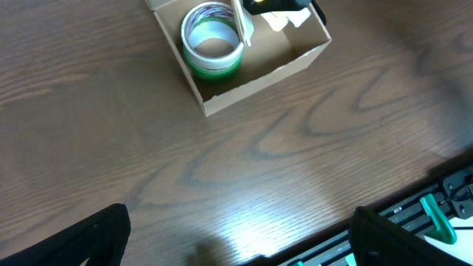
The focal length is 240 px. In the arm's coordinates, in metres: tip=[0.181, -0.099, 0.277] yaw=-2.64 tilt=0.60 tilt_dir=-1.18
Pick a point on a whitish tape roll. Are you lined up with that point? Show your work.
Whitish tape roll: at (209, 19)
Where the gripper would land, going straight down: (223, 179)
Error right in the image ≈ -0.027 m
Error up in the image ≈ 0.236 m
Image right, in the arm's axes = (cos(yaw), sin(yaw)) = (cos(-2.64), sin(-2.64)) = (-0.877, -0.481)
Image up, in the arm's axes = (-sin(yaw), cos(yaw)) = (0.481, -0.877)
Move = error right × image right + error up × image up = -0.027 × (-0.877, -0.481) + 0.236 × (0.481, -0.877) = (0.137, -0.194) m
New position = tip + move = (0.181, -0.099) + (0.137, -0.194) = (0.318, -0.293) m
Distance to move = √(0.137² + (-0.194)²) = 0.237 m
Lined up (within 0.02 m)? 0.237 ≥ 0.02, so no
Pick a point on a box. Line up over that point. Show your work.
Box: at (283, 51)
Where the gripper would land, going straight down: (223, 179)
Error right in the image ≈ 0.098 m
Error up in the image ≈ 0.218 m
Image right, in the arm's axes = (cos(yaw), sin(yaw)) = (cos(-2.64), sin(-2.64)) = (-0.877, -0.481)
Image up, in the arm's axes = (-sin(yaw), cos(yaw)) = (0.481, -0.877)
Move = error right × image right + error up × image up = 0.098 × (-0.877, -0.481) + 0.218 × (0.481, -0.877) = (0.019, -0.238) m
New position = tip + move = (0.181, -0.099) + (0.019, -0.238) = (0.200, -0.337) m
Distance to move = √(0.019² + (-0.238)²) = 0.239 m
Already lined up (within 0.02 m)? 0.239 ≥ 0.02, so no
